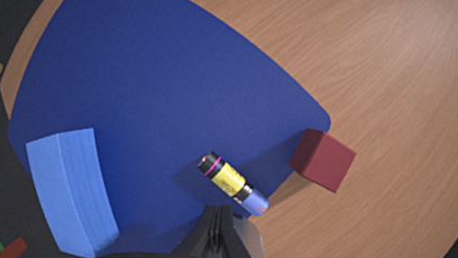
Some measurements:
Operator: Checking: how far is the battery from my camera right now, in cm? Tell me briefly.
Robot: It's 15.0 cm away.
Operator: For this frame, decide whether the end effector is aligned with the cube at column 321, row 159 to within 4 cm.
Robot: no
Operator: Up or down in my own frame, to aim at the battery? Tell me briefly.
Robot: Shift up.
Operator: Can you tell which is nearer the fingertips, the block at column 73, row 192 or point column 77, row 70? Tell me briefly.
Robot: closer: the block at column 73, row 192
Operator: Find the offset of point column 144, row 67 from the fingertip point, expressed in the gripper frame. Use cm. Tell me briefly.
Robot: 6.8 cm left, 11.1 cm up and 4.7 cm forward, relative to the hand.
